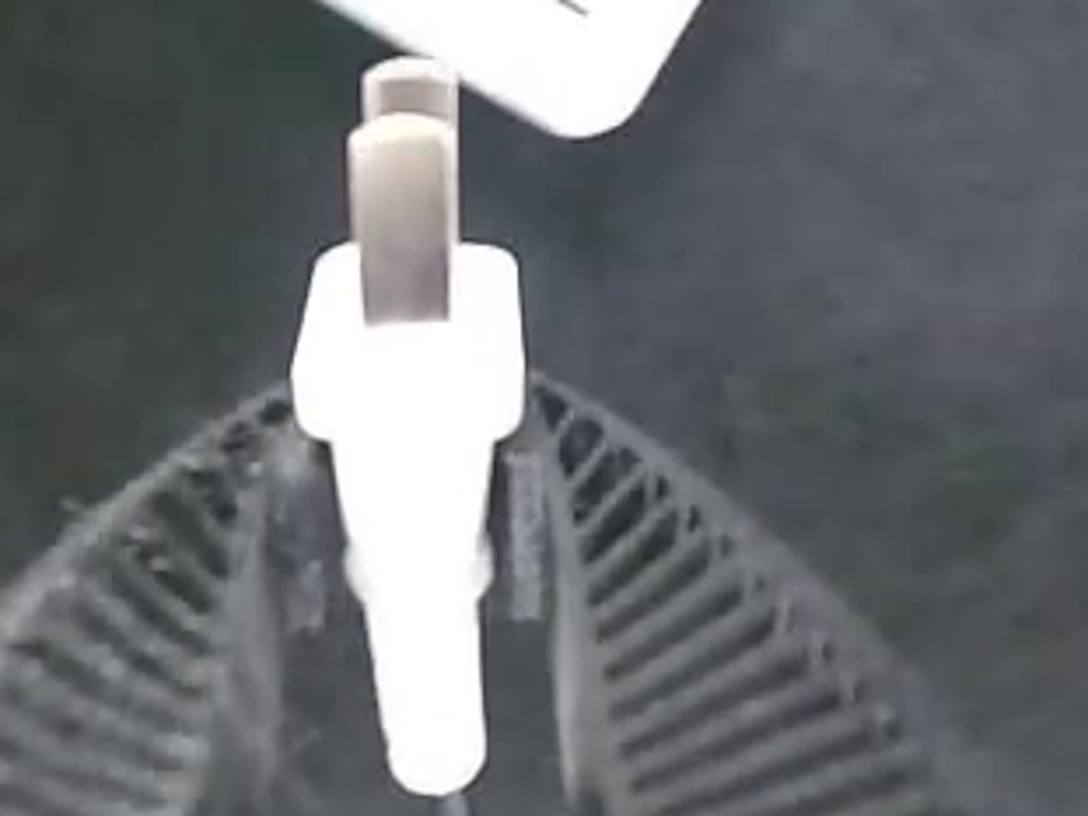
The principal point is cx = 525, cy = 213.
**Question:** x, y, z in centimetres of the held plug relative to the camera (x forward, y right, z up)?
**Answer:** (11.4, -0.8, -0.9)

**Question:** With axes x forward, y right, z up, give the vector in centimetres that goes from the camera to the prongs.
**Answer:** (10.9, -0.8, 0.2)

